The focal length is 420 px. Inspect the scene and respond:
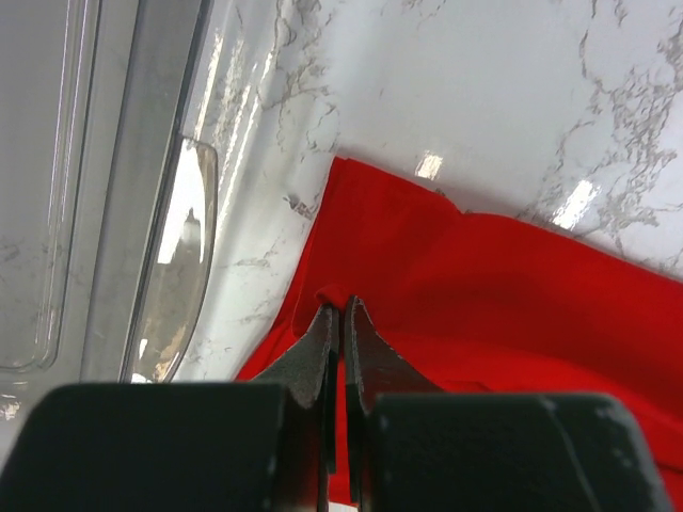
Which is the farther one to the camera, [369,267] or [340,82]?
[369,267]

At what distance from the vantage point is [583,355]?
0.769ft

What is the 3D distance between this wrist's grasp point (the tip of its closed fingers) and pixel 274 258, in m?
0.069

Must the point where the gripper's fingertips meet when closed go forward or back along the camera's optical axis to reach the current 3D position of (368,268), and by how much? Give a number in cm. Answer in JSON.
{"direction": "forward", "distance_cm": 5.9}

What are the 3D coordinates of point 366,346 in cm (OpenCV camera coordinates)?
(0.4, 2.1, 9.8)

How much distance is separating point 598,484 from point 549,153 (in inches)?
7.31

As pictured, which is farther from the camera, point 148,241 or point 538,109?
point 148,241

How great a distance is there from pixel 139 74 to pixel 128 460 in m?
0.173

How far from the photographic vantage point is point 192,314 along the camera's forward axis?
219 mm

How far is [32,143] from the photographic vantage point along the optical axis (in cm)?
17.4

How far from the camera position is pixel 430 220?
0.199m

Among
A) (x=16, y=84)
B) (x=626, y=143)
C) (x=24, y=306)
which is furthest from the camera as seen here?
(x=24, y=306)

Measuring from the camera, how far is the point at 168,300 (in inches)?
8.45

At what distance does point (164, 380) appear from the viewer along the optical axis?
24.0cm

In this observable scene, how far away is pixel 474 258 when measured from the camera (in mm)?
207

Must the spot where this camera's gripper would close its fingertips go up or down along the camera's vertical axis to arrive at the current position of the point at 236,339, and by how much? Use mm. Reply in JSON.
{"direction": "down", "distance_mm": 26}

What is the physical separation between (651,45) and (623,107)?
0.024m

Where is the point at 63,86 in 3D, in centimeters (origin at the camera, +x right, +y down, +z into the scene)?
(-11.3, -6.8, 16.5)

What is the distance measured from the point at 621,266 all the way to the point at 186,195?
0.218 meters

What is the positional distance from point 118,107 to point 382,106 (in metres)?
0.108

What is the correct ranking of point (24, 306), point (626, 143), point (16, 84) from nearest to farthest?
point (16, 84) < point (626, 143) < point (24, 306)

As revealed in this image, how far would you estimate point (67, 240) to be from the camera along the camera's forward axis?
19.6cm

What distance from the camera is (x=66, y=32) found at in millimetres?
156

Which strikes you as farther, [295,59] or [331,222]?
[331,222]

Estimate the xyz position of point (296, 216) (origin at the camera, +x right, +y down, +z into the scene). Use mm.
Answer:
(-24, -19, 196)

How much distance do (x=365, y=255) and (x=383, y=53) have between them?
9.0cm

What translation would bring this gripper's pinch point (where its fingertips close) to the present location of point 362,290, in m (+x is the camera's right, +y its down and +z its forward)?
(0.009, -0.002, 0.064)
